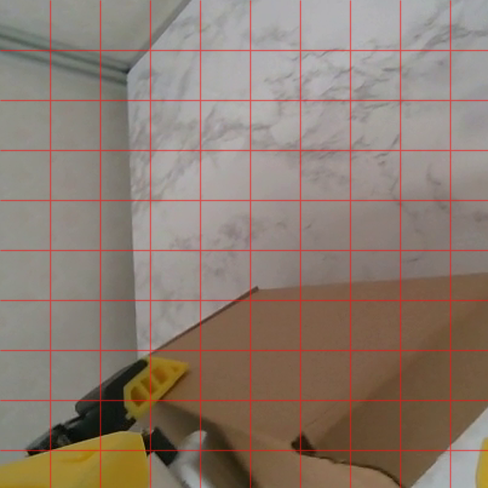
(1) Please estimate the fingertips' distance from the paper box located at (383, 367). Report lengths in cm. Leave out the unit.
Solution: 10.8
